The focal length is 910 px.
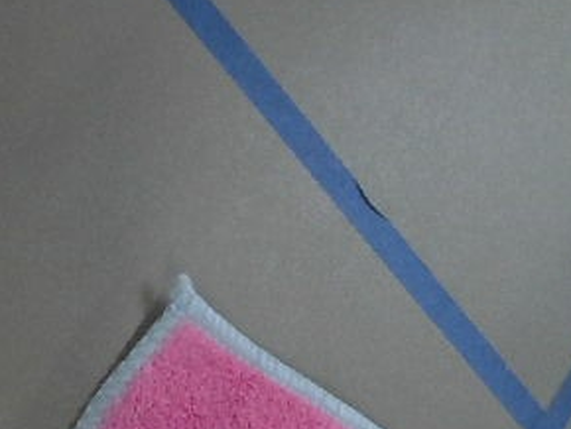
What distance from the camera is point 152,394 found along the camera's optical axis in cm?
22.1

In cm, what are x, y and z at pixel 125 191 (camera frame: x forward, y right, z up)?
(22.4, -4.0, 0.6)

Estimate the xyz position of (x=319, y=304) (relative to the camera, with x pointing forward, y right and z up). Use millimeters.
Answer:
(250, 9, -24)

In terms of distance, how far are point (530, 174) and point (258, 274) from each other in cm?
10.3

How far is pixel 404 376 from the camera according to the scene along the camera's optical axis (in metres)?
0.262

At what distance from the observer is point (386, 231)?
0.264m

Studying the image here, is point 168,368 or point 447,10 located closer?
point 168,368

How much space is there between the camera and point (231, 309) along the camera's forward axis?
0.236 m

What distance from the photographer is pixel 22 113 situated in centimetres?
21.3

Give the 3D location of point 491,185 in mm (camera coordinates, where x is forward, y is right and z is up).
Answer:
(287, 62, 8)

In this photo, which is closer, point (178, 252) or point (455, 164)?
point (178, 252)

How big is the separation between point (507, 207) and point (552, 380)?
5.6 cm

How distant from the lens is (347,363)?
9.95 inches

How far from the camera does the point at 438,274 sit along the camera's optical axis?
0.272 meters

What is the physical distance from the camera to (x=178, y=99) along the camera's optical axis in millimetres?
235

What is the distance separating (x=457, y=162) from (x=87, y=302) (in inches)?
4.85

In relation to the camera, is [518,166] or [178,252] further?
[518,166]

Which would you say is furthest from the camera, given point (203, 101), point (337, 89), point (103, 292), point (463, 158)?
point (463, 158)

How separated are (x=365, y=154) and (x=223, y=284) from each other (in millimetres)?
59

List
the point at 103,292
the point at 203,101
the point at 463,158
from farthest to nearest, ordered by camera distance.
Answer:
the point at 463,158 → the point at 203,101 → the point at 103,292

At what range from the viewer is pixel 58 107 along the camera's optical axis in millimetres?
218
